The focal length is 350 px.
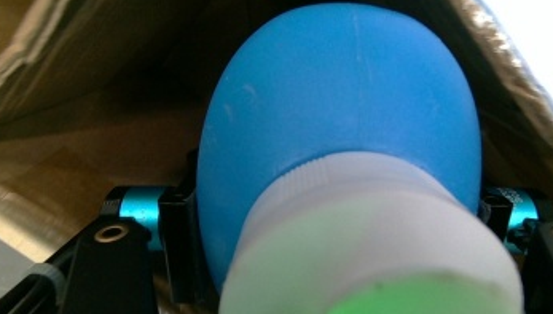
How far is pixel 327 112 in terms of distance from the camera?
7.2 cm

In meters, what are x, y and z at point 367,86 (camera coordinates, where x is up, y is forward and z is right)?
(0.015, 0.072, 0.019)

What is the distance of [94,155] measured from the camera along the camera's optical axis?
0.105 meters

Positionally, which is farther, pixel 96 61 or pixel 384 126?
pixel 96 61

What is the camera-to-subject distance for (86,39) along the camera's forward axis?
88 millimetres

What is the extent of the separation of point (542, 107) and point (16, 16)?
0.169 meters

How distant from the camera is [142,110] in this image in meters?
0.151

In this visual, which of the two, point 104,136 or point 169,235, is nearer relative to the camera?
point 169,235

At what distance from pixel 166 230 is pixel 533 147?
0.302ft

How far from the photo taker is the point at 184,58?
0.225 metres

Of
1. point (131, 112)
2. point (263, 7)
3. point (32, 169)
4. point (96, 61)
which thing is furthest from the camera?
point (263, 7)

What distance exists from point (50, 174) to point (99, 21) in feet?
0.131

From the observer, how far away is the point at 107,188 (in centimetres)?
8.4

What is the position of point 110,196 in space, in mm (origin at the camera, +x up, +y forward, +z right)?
(-9, 82, -39)

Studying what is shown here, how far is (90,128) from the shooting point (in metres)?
0.113

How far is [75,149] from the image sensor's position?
102 millimetres

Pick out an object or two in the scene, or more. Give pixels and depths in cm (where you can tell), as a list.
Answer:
- white cap [373,263]
- blue bottle [341,137]: 7.1 cm

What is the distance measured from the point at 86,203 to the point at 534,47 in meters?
0.270
